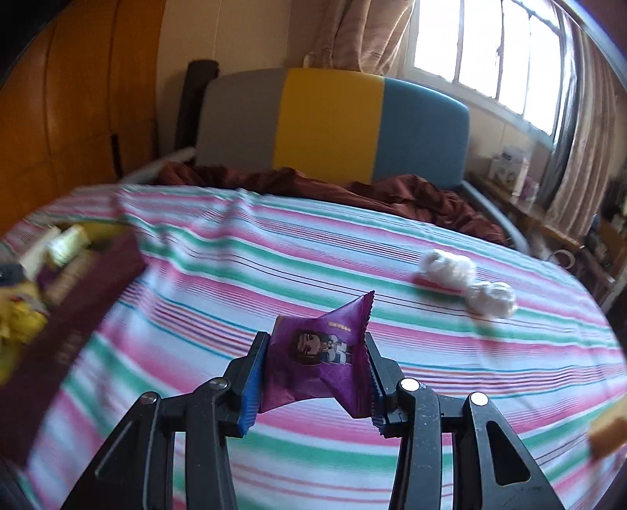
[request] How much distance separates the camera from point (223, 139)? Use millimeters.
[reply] 826 mm.
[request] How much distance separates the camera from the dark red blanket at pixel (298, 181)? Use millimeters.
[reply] 409 mm.
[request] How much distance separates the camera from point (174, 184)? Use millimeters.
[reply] 468 mm.
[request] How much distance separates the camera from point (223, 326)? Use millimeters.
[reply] 182 mm.
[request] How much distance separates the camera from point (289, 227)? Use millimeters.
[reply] 316 mm.
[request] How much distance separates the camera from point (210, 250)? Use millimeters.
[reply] 260 mm.
